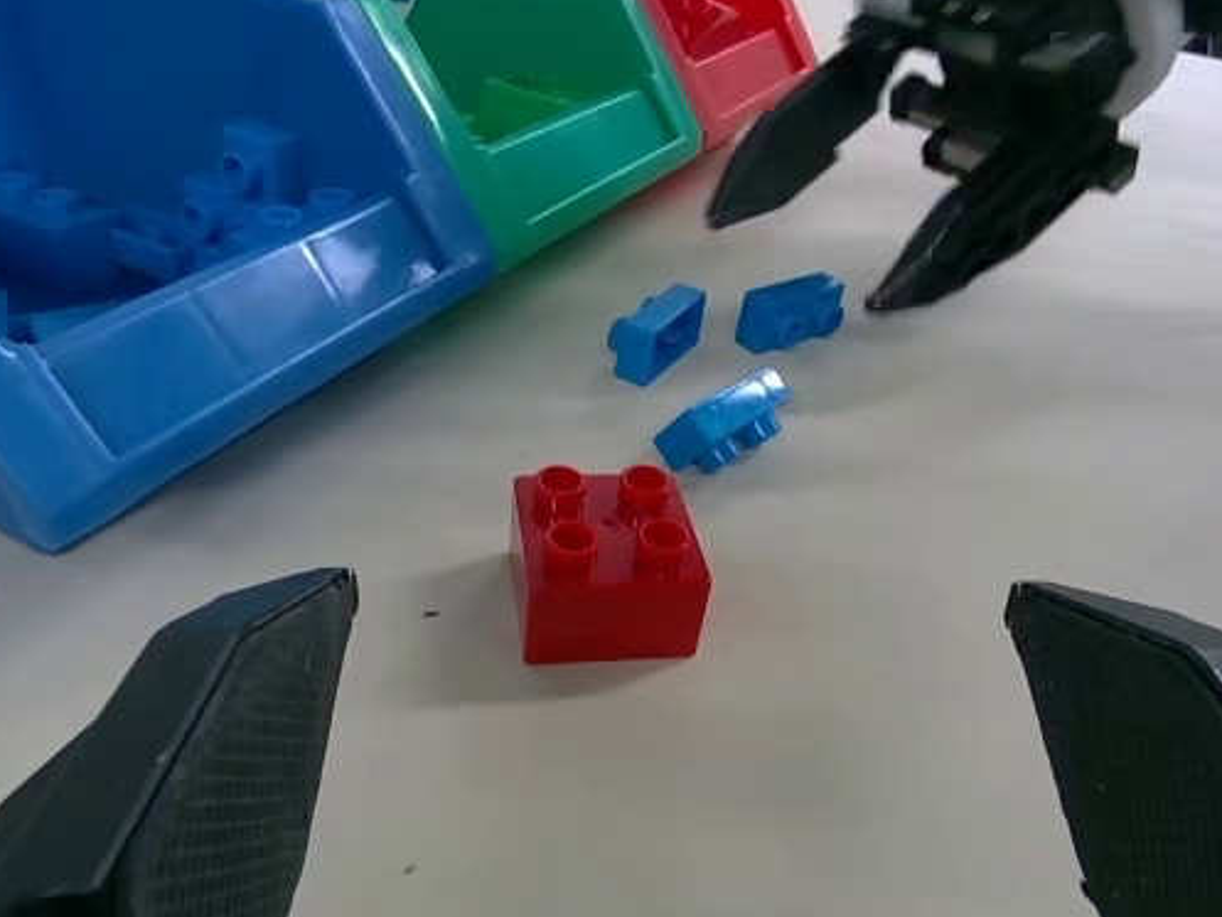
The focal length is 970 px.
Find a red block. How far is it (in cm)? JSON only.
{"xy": [608, 561], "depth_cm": 16.8}
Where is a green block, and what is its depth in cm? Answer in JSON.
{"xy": [598, 102], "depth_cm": 28.0}
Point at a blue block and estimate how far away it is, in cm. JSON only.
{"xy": [647, 340], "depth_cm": 24.2}
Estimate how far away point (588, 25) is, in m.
0.317
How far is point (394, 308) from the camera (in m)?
0.204
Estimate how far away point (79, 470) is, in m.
0.151
